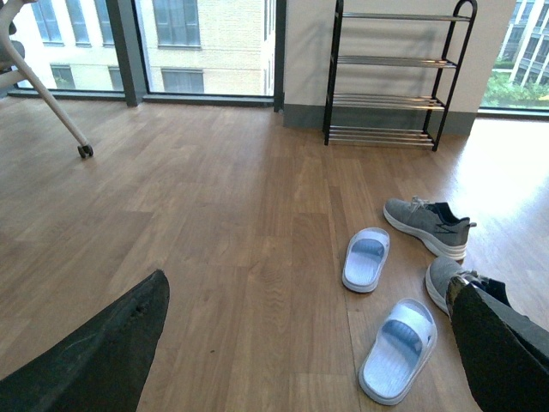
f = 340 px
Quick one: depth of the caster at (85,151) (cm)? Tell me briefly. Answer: The distance between the lens and the caster at (85,151) is 140.1 cm.
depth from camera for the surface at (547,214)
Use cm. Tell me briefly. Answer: Along the camera's viewing axis, the surface at (547,214) is 105.2 cm out.
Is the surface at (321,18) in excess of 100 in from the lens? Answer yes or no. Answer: no
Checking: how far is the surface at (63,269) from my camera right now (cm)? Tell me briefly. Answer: Measured from the camera, the surface at (63,269) is 79.5 cm away.
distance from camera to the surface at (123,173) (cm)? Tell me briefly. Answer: The camera sees the surface at (123,173) at a depth of 123.9 cm.
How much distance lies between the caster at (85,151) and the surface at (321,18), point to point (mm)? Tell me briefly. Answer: The caster at (85,151) and the surface at (321,18) are 1140 mm apart.
